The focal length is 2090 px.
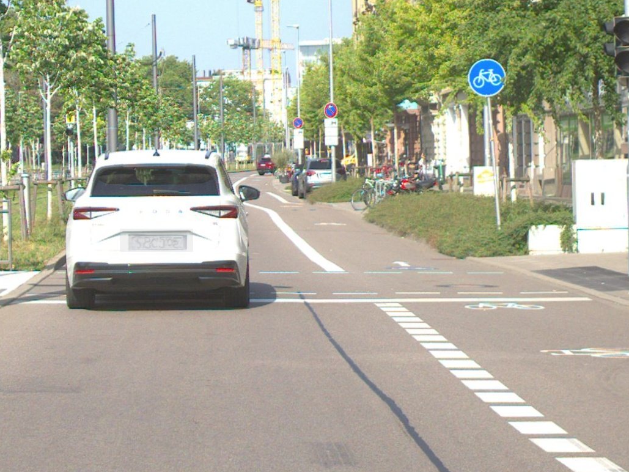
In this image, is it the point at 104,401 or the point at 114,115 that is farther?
the point at 114,115

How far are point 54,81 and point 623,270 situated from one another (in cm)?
2107

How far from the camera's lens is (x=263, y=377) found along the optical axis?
553 inches

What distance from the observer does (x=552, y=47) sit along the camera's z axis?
33.5 m

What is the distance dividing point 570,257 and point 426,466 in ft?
66.2

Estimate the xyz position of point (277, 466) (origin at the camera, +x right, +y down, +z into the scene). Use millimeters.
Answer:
(-176, 1097, 10093)

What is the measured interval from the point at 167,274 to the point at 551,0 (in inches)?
663

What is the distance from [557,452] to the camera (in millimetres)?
10639

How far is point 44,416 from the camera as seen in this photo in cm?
1207

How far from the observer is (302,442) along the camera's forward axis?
10883 mm

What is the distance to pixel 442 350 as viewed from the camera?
16.0m

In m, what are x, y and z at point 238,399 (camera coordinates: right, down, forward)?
(-0.47, 0.99, 12.80)

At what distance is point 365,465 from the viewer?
1030 cm

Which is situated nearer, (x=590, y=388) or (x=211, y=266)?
(x=590, y=388)

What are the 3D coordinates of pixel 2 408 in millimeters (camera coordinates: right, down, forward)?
(-1848, 1017, 12355)

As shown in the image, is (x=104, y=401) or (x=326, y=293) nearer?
(x=104, y=401)

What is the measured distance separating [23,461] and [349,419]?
241cm

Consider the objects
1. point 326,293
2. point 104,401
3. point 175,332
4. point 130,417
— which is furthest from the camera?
point 326,293

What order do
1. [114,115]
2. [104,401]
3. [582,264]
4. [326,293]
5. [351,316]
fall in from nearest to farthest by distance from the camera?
[104,401] < [351,316] < [326,293] < [582,264] < [114,115]

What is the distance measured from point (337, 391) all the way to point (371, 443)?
2265mm

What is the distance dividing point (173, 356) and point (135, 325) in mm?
3015

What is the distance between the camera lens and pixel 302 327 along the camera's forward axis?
59.9ft

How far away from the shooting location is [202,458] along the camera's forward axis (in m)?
10.4
